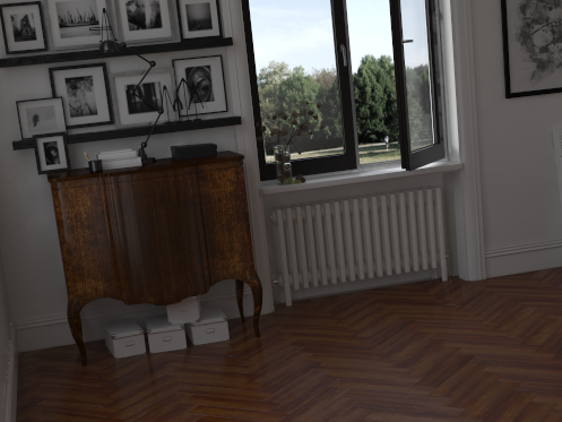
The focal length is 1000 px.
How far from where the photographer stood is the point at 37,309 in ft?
22.6

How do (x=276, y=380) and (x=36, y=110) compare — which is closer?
(x=276, y=380)

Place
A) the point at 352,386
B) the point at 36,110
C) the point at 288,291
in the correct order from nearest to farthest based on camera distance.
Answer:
1. the point at 352,386
2. the point at 36,110
3. the point at 288,291

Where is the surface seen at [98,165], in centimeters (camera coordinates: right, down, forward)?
(-113, -28, 630)

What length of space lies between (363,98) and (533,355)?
18.2 ft

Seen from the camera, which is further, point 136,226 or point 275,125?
point 275,125

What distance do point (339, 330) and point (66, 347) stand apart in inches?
74.7

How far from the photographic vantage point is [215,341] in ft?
21.7

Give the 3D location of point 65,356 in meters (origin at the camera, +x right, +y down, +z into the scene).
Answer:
(-1.44, 0.97, 6.64)

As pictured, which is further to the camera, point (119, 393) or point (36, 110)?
point (36, 110)

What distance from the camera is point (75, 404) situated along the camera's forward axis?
5606 millimetres

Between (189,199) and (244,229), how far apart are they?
423 mm

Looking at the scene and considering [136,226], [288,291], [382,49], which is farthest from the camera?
[382,49]

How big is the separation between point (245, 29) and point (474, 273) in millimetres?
2479

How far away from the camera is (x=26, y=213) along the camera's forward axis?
6.80m

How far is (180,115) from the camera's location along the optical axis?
6937 millimetres

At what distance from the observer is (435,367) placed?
5602mm

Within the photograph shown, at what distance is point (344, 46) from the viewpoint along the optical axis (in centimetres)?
746

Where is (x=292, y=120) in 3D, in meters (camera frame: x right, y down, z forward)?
(0.08, -0.66, 7.45)

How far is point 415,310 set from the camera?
22.6ft

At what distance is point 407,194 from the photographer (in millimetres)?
7603

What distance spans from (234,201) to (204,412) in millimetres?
1666

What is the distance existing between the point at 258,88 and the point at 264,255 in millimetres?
1207
